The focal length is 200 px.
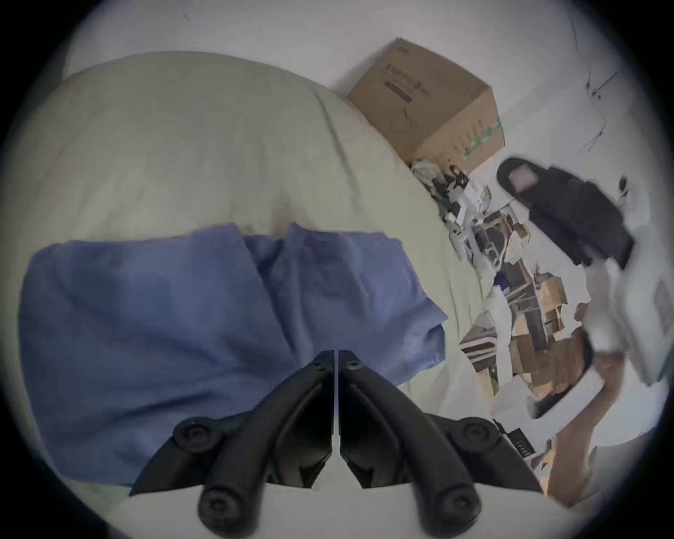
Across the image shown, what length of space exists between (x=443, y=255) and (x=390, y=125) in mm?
635

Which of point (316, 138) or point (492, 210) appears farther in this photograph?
point (492, 210)

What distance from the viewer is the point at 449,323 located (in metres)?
0.33

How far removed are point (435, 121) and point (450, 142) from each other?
0.13 meters

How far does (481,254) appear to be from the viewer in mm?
585

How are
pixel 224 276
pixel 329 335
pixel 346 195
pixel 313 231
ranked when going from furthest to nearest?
1. pixel 346 195
2. pixel 313 231
3. pixel 329 335
4. pixel 224 276

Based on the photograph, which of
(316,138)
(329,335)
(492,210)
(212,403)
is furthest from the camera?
(492,210)

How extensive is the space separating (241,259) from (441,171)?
88.7 cm

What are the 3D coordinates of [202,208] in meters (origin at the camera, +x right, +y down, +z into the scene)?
(-0.125, -0.057, 0.152)

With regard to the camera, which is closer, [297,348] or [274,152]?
[297,348]

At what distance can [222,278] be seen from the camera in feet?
0.44

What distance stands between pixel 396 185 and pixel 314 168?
0.907 ft

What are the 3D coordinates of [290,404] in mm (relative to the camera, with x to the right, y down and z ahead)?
(-17, 49, 62)

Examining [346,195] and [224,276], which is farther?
[346,195]

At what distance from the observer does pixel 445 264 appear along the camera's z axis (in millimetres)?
439

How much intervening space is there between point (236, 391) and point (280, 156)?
0.28 meters

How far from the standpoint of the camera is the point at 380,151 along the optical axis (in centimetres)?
54.8

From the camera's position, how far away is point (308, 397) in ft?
0.23

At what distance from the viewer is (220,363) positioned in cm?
11.3

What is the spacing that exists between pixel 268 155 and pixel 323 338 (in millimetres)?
243

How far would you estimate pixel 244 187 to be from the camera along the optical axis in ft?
0.63

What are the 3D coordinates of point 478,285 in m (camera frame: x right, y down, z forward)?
(0.481, 0.052, 0.567)

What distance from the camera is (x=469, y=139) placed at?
623 mm
